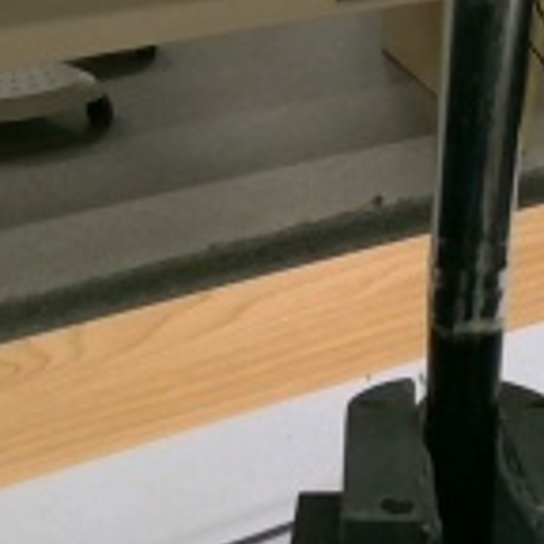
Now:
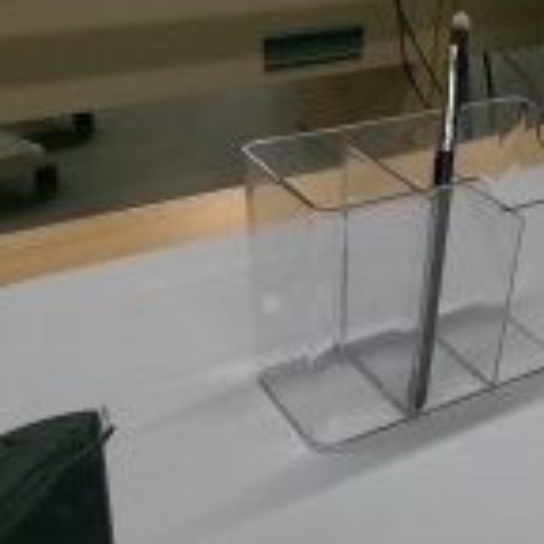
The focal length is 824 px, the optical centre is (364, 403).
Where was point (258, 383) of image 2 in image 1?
out of view
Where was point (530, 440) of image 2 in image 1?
out of view
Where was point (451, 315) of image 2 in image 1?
out of view
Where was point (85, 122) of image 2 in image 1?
[147, 45]
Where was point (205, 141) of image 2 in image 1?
[278, 69]
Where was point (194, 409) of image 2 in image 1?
out of view
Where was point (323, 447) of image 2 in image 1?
out of view
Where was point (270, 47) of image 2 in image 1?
out of view
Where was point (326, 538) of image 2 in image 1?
out of view
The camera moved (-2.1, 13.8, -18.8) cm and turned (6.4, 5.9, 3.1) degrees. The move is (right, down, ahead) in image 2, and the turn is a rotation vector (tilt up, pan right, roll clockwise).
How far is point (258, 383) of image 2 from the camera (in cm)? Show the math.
Match in image 1: out of view, so can't triangulate
Depth ≈ 34.6 cm
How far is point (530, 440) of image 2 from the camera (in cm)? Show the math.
Match in image 1: out of view, so can't triangulate
Depth ≈ 32.6 cm
